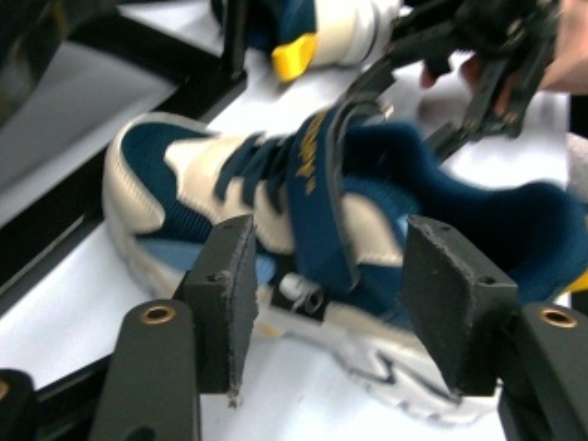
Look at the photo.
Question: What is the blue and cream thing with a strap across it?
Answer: A shoe

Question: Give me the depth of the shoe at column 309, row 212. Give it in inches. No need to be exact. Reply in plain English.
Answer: The distance from the camera to the shoe at column 309, row 212 is 6 in.

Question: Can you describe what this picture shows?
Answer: A blue and cream shoe with a strap lies on a white surface in front of dark gripper jaws, with another shoe and a second gripper near a person's hand in the background.

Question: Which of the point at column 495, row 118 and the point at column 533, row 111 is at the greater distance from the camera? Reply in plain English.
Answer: Measured from the camera, the farther of the point at column 495, row 118 and the point at column 533, row 111 is the point at column 533, row 111.

